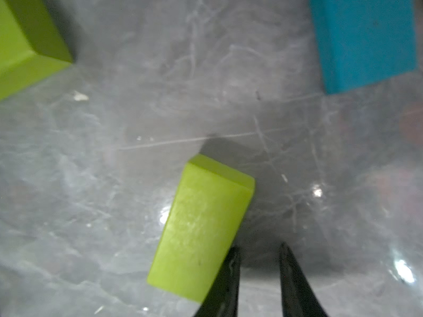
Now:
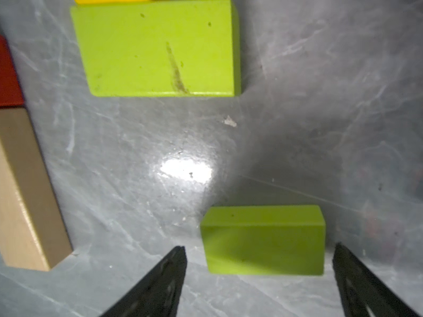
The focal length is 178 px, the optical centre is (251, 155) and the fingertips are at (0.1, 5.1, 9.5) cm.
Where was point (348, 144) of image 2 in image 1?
[201, 65]
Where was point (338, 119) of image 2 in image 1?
[178, 43]
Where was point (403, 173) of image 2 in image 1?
[271, 70]
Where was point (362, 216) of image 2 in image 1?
[259, 137]
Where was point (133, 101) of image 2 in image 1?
out of view
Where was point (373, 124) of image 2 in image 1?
[212, 32]
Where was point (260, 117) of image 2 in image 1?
[105, 77]
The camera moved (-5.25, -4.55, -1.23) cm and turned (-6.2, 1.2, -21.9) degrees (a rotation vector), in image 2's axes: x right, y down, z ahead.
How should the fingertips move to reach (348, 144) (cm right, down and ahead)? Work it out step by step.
Same point in image 1: (201, 65)
Lens distortion: small
With the camera's turn undone = (201, 65) rotated by (6.2, -1.2, 21.9) degrees = (237, 25)
Shift in y = 25 - 144 = -119 px
Pixels from centre = 25 - 155 = -130 px
Depth = (focal length * move down - pixels from centre * move ahead) / shift = (178 * (-4.55) - (-130) * (-1.23)) / (-119) = (-809.9 - 159.9) / (-119) = -969.8 / (-119) = 8.1 cm
Right of the camera = (x - centre x) * depth / focal length = (348 - 251) * 8.1 / 178 = 4.4 cm
Down from the camera = (y - centre y) * depth / focal length = (144 - 155) * 8.1 / 178 = -0.5 cm
From the fingertips = (right, down, depth) - fingertips = (4.4, -0.5, 8.1) - (0.1, 5.1, 9.5) = (4.3, -5.6, -1.4) cm
Would the fingertips close on that exact spot? no
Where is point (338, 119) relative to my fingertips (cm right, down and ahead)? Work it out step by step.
Same point in image 1: (178, 43)
Lens distortion: small
With the camera's turn undone = (178, 43) rotated by (6.2, -1.2, 21.9) degrees = (223, -9)
Shift in y = -9 - 119 = -128 px
Pixels from centre = -9 - 155 = -164 px
Depth = (focal length * move down - pixels from centre * move ahead) / shift = (178 * (-4.55) - (-164) * (-1.23)) / (-128) = (-809.9 - 201.72) / (-128) = -1011.62 / (-128) = 7.9 cm
Right of the camera = (x - centre x) * depth / focal length = (338 - 251) * 7.9 / 178 = 3.9 cm
Down from the camera = (y - centre y) * depth / focal length = (119 - 155) * 7.9 / 178 = -1.6 cm
From the fingertips = (right, down, depth) - fingertips = (3.9, -1.6, 7.9) - (0.1, 5.1, 9.5) = (3.8, -6.7, -1.6) cm
Would the fingertips close on that exact spot? no
